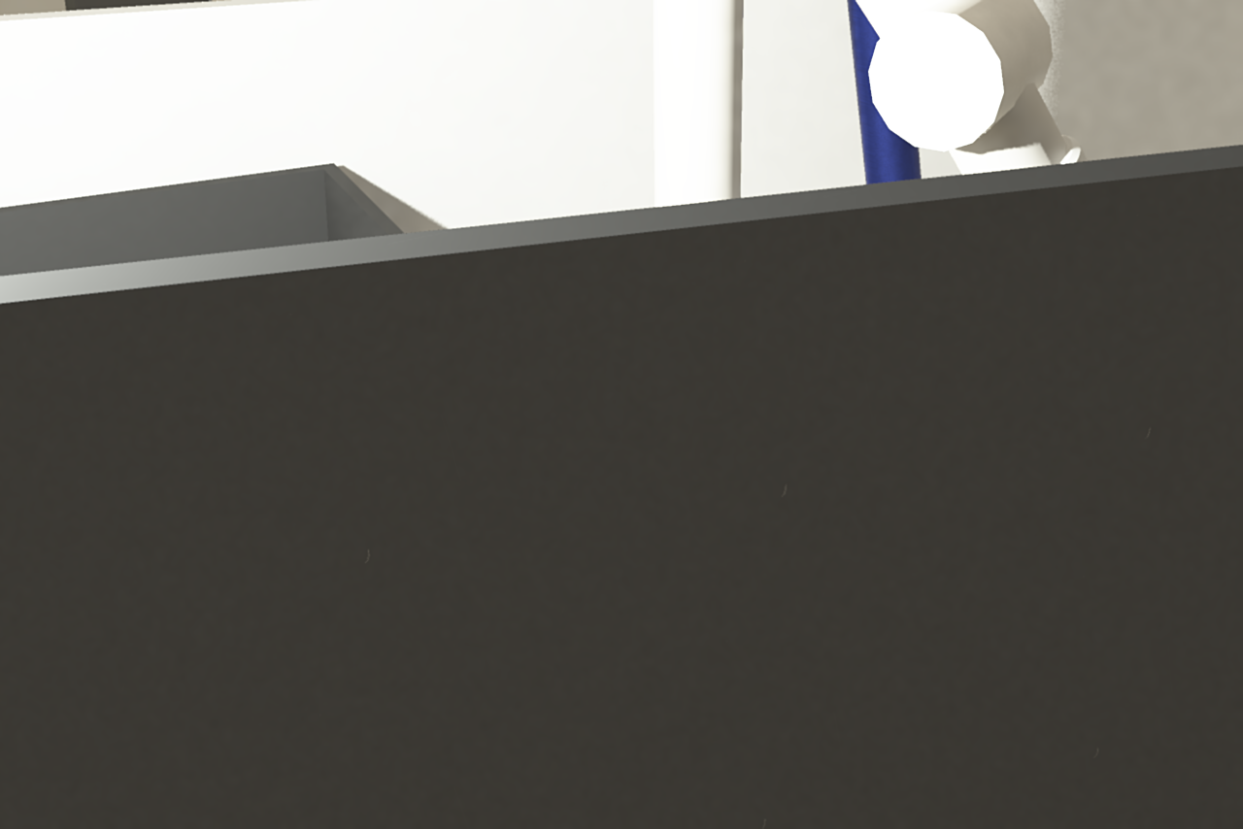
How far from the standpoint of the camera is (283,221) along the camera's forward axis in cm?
156.4

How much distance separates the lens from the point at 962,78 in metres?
0.93

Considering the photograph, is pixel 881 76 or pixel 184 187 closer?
pixel 881 76

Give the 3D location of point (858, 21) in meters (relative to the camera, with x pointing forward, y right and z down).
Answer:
(1.237, 0.161, -0.267)

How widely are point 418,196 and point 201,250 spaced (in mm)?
207

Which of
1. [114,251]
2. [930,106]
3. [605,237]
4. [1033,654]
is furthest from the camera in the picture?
[114,251]

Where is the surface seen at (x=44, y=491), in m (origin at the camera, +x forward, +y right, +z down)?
(0.528, -0.167, 0.022)

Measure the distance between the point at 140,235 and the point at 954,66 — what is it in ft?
2.68

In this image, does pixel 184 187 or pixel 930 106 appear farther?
pixel 184 187

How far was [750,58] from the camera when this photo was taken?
169.0cm

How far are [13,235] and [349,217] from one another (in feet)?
0.88

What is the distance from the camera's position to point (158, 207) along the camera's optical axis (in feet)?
4.96

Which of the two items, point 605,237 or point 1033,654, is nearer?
point 605,237

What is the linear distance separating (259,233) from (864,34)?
1.911 ft

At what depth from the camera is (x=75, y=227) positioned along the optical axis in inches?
58.57

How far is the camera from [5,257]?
58.00 inches

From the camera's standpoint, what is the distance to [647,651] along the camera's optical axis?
0.62 meters

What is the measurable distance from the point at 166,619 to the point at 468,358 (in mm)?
123

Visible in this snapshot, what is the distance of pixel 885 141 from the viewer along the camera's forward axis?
50.30 inches

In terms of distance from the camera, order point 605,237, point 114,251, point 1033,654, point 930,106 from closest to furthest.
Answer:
point 605,237 → point 1033,654 → point 930,106 → point 114,251

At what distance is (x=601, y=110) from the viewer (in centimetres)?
166.4

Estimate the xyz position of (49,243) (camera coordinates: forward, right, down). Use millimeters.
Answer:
(1484, -466, -140)

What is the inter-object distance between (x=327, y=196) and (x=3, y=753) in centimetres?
104.7
